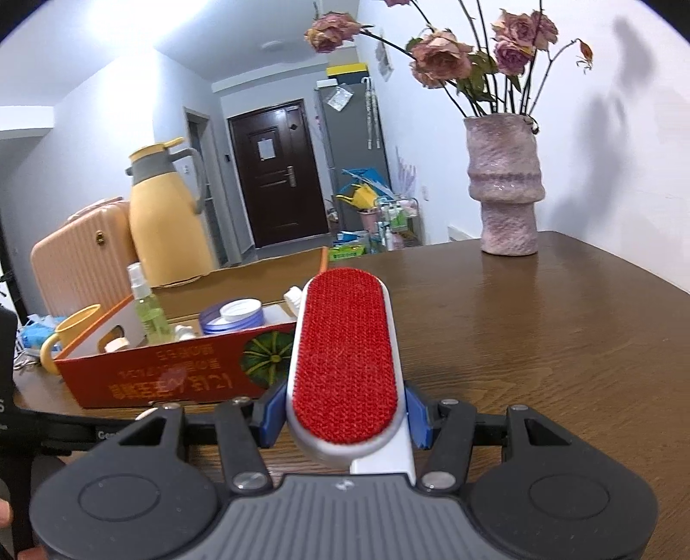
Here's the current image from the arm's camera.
Along the optical axis, point (x=481, y=270) is offset behind the lint brush at pixel (x=345, y=357) by 0.321 m.
The estimated depth of point (x=442, y=56) from the camera is 0.272 m.
The z-distance from the camera to point (x=107, y=210) is 0.448 m.
The Euclidean distance from point (x=192, y=216) to the lint brush at pixel (x=345, y=357) measures 0.497 m.
Straight-line distance, point (x=288, y=258) to point (x=481, y=270): 0.290 m.
In this photo, of point (x=192, y=216) and point (x=490, y=281), the one closer to the camera is point (x=490, y=281).
Point (x=276, y=56) sits 3.148 m from the camera.
The distance separating point (x=107, y=210) and point (x=490, y=281) is roughly 0.657 m.
